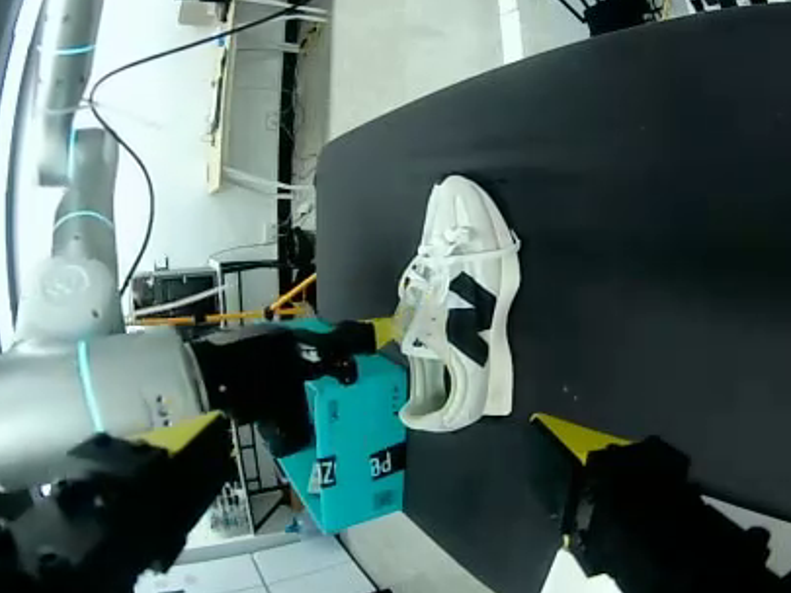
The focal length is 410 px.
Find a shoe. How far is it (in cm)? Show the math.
Pixel: (461, 277)
Endpoints: (451, 429), (464, 178)
Apparent size = √((464 − 451)² + (429 − 178)²) = 251 px
Physical size ≈ 27.4 cm
Distance = focal length × physical size ÷ apparent size = 410 × 27.4 ÷ 251 = 44.8 cm
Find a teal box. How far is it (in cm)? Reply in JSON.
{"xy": [348, 476], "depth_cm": 60.3}
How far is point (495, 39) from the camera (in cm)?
134.7
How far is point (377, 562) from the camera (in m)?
2.48
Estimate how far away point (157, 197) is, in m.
2.86
